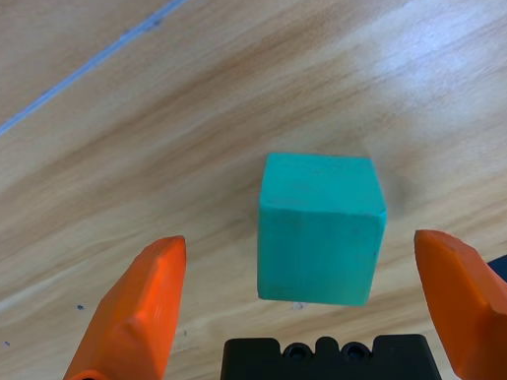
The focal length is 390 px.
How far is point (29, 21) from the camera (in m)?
0.129
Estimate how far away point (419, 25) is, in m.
0.123
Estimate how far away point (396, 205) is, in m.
0.161
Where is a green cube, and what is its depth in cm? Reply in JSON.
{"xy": [318, 228], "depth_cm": 12.1}
